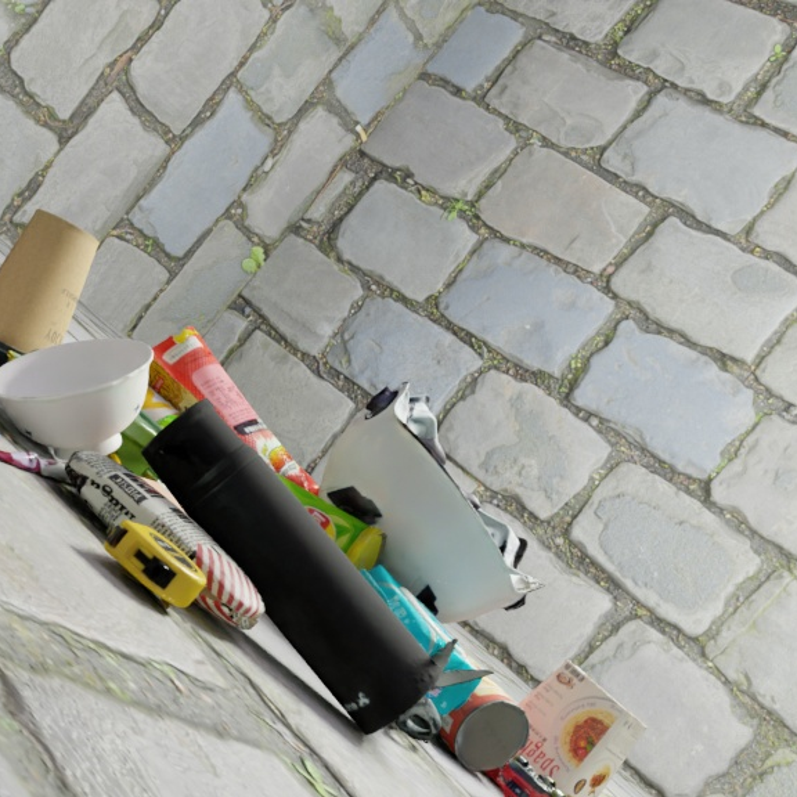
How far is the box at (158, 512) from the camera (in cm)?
81.4
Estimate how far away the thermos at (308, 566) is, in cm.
86.2
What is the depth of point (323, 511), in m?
1.026
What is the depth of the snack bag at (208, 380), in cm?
120.5
